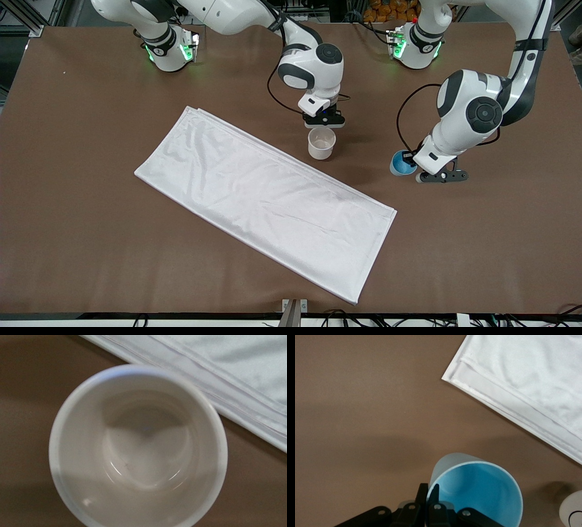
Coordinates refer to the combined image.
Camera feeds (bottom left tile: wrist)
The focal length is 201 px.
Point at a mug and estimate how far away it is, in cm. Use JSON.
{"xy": [138, 454], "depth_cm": 18.4}
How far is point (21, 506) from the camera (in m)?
0.203
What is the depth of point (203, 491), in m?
0.131
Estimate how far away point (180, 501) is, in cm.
15.1
